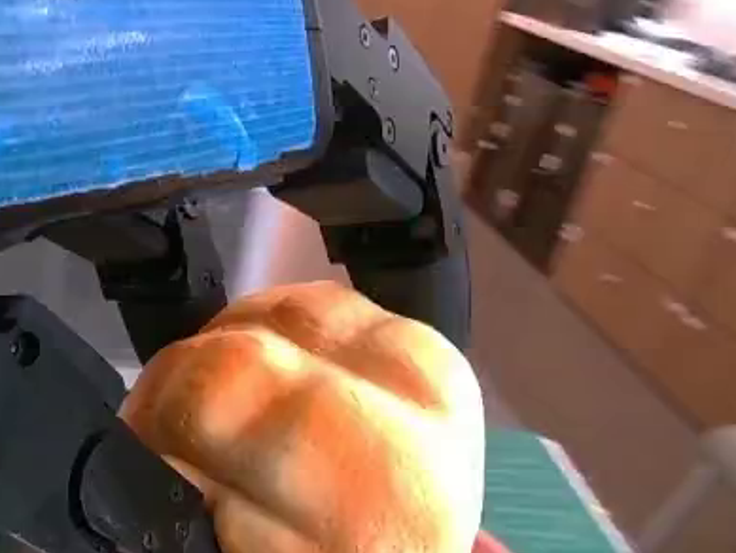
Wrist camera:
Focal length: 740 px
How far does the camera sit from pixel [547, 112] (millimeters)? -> Roughly 3057 mm.
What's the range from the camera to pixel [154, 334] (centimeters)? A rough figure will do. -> Roughly 15 cm.
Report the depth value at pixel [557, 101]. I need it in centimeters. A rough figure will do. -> Roughly 301 cm.
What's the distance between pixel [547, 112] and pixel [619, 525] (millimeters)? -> Roughly 1871 mm.
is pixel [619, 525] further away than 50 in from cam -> Yes.
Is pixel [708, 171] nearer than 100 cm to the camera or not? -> No.
